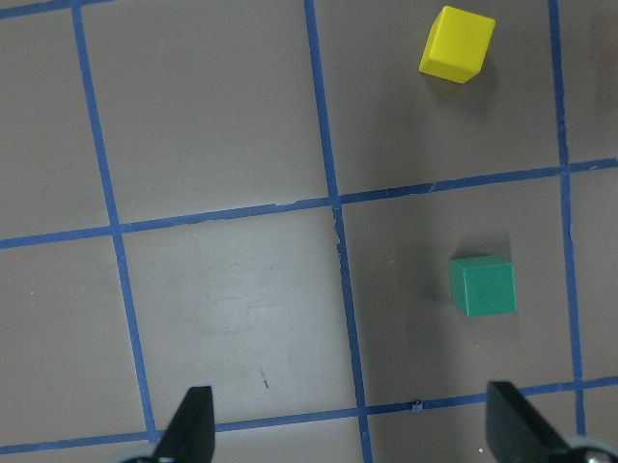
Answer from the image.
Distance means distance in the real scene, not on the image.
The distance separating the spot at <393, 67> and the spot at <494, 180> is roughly 160 millimeters.
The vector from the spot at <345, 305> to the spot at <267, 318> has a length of 87 millimeters.
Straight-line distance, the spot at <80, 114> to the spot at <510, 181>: 463 millimeters.
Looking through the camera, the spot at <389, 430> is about 508 millimeters away.
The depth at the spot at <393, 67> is 463 millimeters.
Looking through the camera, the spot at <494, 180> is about 473 millimeters away.
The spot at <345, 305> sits 493 millimeters from the camera.
